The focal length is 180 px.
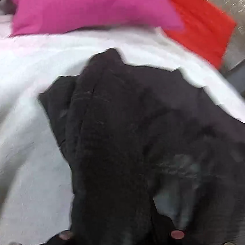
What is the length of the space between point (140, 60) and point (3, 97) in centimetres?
25.6

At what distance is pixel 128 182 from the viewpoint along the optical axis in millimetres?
99

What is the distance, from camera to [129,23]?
1.360ft

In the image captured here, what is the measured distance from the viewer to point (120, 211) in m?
0.084

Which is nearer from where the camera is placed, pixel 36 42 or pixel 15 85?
pixel 15 85

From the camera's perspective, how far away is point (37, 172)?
13.6 cm

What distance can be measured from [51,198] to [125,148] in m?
0.077

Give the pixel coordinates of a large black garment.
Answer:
[149, 143]

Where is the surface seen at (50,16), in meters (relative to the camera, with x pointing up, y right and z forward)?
(0.194, -0.122, 0.253)

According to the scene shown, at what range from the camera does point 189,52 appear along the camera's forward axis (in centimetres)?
59.0

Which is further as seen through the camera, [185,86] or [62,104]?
[185,86]

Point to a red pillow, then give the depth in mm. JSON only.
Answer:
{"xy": [201, 28], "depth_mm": 672}

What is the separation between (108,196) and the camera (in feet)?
0.295

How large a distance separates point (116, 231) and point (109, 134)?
2.56 inches

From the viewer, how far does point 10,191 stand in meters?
0.116

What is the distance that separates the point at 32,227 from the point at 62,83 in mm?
141

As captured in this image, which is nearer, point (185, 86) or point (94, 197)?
point (94, 197)

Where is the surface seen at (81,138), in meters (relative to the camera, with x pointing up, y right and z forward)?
(-0.010, -0.028, 0.116)

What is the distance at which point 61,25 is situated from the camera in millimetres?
279
